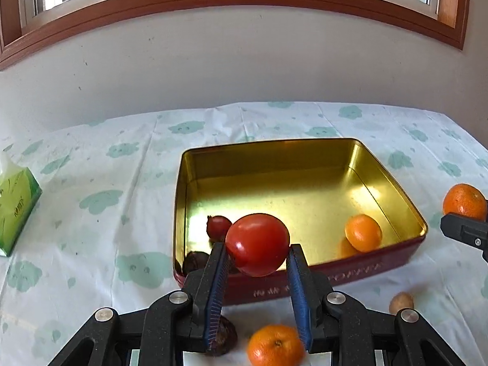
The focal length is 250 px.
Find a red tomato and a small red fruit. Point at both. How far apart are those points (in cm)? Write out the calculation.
Red tomato: at (257, 244), depth ≈ 10.9 cm
Small red fruit: at (218, 225), depth ≈ 23.9 cm
Offset across the image ≈ 4.0 cm
Depth offset = 23.9 - 10.9 = 13.0 cm
Straight-line distance = sqrt(offset across the image^2 + depth offset^2) = sqrt(4.0^2 + 13.0^2) = 13.6 cm
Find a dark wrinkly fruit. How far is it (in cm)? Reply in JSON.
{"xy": [223, 338], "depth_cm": 15.8}
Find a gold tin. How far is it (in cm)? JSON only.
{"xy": [309, 202], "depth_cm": 29.8}
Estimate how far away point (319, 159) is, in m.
0.339
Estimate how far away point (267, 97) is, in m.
0.634
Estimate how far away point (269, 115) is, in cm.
47.0
